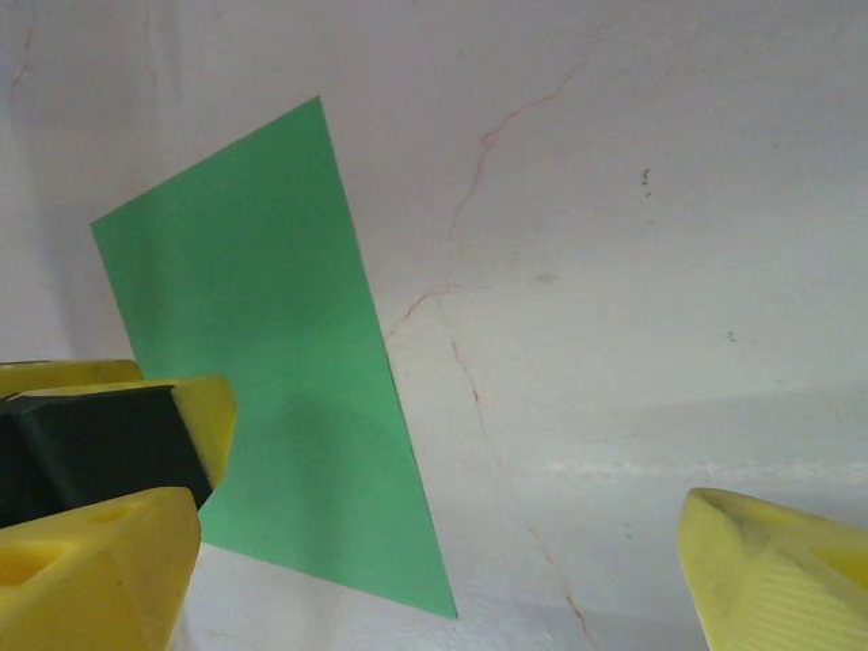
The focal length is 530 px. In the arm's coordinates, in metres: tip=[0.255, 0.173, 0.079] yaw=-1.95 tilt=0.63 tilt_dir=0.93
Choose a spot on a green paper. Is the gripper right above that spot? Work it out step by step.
Green paper: at (233, 261)
Spot straight below the gripper: (579, 386)
Offset right in the image ≈ -0.151 m
Offset up in the image ≈ 0.017 m
Image right, in the arm's axes = (cos(yaw), sin(yaw)) = (cos(-1.95), sin(-1.95)) = (-0.370, -0.929)
Image up, in the arm's axes = (-sin(yaw), cos(yaw)) = (0.929, -0.370)
Move = offset right · image right + offset up · image up = -0.151 · (-0.370, -0.929) + 0.017 · (0.929, -0.370) = (0.072, 0.134) m
New position = tip + move = (0.255, 0.173) + (0.072, 0.134) = (0.327, 0.307) m
Length of the move = √(0.072² + 0.134²) = 0.152 m
Lined up (within 0.02 m)? 0.152 ≥ 0.02, so no
